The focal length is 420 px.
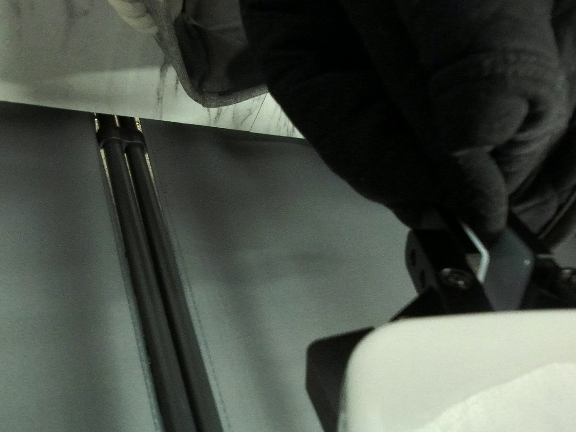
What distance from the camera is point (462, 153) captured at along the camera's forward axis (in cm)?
12.6

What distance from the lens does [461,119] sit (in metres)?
0.121

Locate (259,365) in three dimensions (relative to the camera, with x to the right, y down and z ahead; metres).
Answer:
(-0.025, 0.127, 0.358)

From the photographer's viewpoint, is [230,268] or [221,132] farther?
[221,132]

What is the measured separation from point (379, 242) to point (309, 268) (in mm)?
122

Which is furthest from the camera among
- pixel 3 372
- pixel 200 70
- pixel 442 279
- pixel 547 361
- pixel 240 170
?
pixel 240 170

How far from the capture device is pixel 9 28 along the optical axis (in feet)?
1.152

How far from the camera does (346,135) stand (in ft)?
0.504

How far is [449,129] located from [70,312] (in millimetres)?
306

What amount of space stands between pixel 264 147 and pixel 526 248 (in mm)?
454

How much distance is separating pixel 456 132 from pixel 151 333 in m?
0.284

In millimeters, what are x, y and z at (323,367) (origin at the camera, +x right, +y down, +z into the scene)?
(8, 35, 97)

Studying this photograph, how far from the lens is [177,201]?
1.442 feet

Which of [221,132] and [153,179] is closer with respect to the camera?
[153,179]

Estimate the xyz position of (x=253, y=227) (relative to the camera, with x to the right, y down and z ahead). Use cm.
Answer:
(-3.8, 1.2, 45.6)

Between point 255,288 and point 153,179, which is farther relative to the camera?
point 153,179

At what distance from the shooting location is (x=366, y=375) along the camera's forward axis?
7.2 cm

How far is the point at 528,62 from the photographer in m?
0.112

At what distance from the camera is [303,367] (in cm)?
37.2

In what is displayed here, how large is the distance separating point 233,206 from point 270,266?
82 mm

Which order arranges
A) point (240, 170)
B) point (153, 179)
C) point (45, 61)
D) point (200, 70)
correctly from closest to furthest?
point (200, 70) → point (45, 61) → point (153, 179) → point (240, 170)

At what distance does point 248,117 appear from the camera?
521mm

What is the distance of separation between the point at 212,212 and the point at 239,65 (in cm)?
16.0
